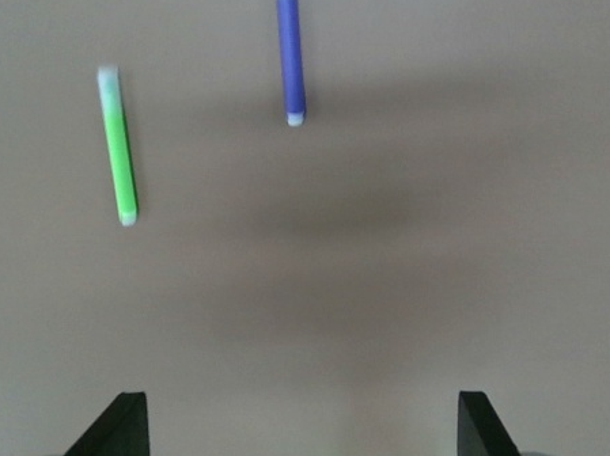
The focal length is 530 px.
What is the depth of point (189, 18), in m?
0.404
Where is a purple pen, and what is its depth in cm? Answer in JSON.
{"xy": [292, 35], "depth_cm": 40.3}
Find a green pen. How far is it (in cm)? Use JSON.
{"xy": [117, 145], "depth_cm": 44.4}
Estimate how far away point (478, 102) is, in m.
0.425
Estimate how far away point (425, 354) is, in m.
0.535
